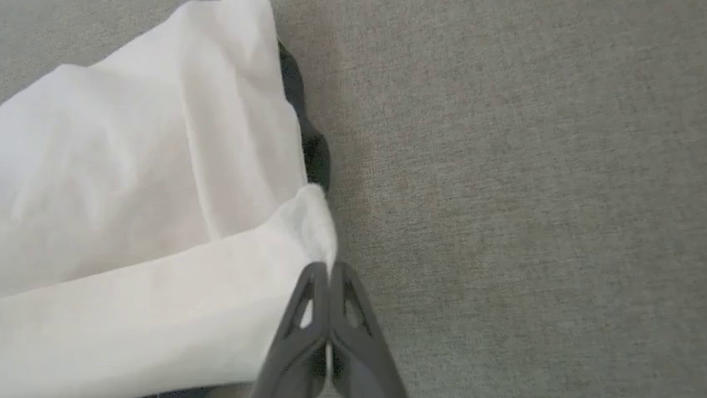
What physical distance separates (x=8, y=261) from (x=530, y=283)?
19.4cm

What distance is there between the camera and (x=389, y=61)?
190mm

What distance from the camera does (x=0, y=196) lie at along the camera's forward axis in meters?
0.166

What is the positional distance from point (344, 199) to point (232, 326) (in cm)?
7.2

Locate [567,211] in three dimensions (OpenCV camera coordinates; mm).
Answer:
(75, 5, 148)

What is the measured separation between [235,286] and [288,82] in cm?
10.0

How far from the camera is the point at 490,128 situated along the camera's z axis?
6.56 inches

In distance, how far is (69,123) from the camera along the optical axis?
16.8 centimetres

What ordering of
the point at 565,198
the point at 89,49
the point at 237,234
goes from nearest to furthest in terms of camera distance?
1. the point at 237,234
2. the point at 565,198
3. the point at 89,49

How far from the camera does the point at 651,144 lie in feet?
0.494

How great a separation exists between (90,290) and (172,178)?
4.8 cm

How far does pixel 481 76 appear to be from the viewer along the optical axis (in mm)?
177

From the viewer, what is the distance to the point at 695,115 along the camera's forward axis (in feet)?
0.496

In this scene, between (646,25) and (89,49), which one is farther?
(89,49)

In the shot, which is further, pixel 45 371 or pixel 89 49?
pixel 89 49

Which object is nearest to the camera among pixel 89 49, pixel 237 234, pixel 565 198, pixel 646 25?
pixel 237 234

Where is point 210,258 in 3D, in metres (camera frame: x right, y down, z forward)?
(-0.046, 0.019, 0.127)

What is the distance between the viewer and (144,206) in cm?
14.7

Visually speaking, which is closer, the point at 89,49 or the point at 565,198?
the point at 565,198

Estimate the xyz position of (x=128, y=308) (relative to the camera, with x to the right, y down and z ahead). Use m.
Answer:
(-0.073, 0.035, 0.126)

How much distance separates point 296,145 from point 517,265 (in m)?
0.089

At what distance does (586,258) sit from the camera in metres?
0.141

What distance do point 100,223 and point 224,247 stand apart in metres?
0.056
